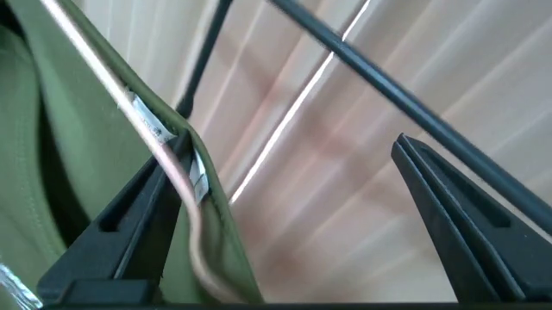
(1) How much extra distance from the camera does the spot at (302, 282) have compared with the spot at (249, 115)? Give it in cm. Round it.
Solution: 15
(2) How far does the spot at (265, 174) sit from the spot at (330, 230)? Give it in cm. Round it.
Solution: 25
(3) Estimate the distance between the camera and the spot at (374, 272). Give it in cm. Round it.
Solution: 76
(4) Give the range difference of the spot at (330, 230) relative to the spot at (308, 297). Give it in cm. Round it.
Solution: -16
